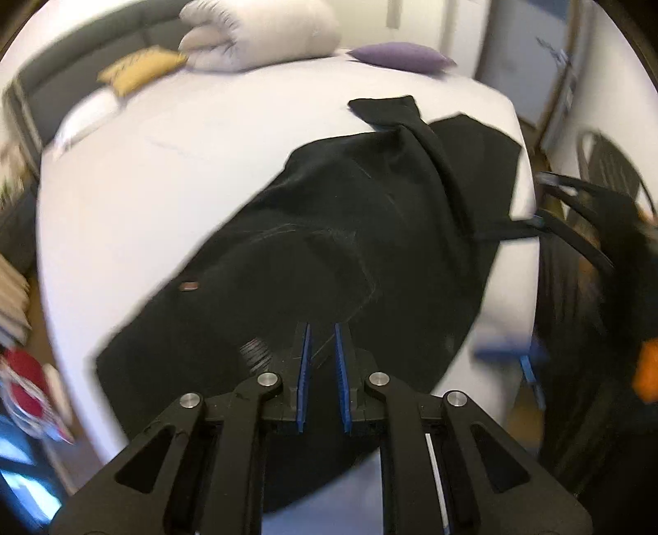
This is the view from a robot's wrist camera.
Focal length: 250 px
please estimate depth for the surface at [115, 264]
~23.8 centimetres

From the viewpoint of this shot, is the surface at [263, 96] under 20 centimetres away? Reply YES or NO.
NO

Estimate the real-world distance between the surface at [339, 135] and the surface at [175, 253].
~32.8 centimetres

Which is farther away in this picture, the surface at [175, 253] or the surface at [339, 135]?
the surface at [339, 135]

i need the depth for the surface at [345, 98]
~52.6 centimetres

